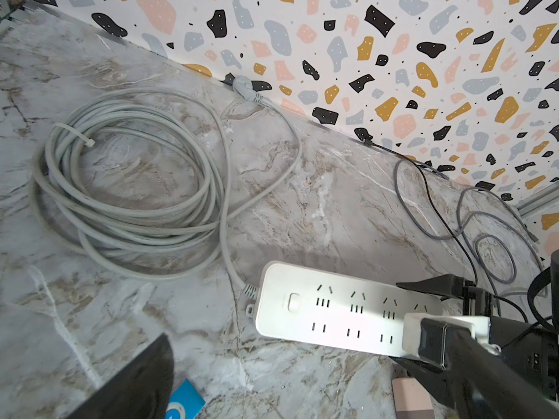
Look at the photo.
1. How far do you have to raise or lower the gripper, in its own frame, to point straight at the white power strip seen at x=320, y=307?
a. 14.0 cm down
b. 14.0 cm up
a
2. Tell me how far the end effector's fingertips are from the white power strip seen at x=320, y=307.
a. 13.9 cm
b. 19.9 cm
b
